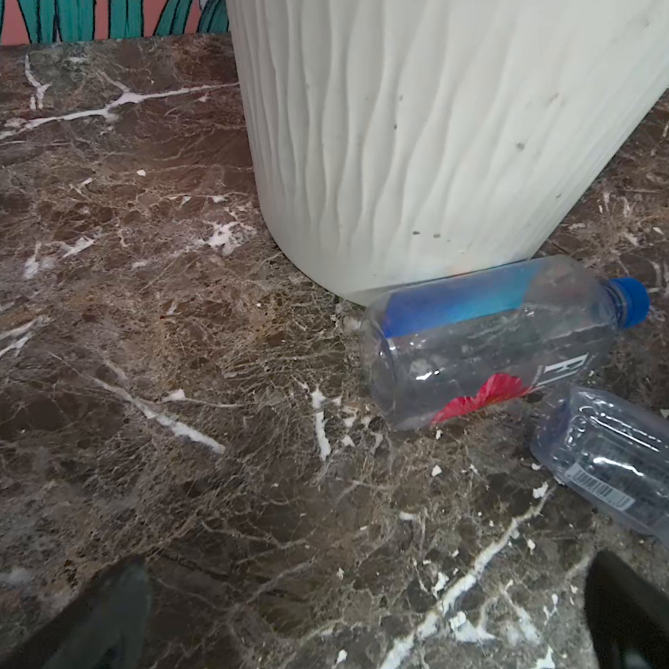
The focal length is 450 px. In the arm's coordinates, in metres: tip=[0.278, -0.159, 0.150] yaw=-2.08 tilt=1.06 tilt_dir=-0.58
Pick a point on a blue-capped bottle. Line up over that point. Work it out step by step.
Blue-capped bottle: pixel (475, 338)
Going straight down, the gripper lands at: (319, 614)
Error right in the picture ≈ 0.068 m
Error up in the picture ≈ 0.109 m
Picture right, in the arm's axes = (cos(yaw), sin(yaw)) = (cos(-2.08), sin(-2.08)) = (-0.487, -0.873)
Picture up, in the arm's axes = (-sin(yaw), cos(yaw)) = (0.873, -0.487)
Move = error right × picture right + error up × picture up = 0.068 × (-0.487, -0.873) + 0.109 × (0.873, -0.487) = (0.062, -0.112) m
New position = tip + move = (0.278, -0.159) + (0.062, -0.112) = (0.340, -0.271) m
Distance to move = √(0.062² + (-0.112)²) = 0.128 m
Lined up already (within 0.02 m)? 0.128 ≥ 0.02, so no
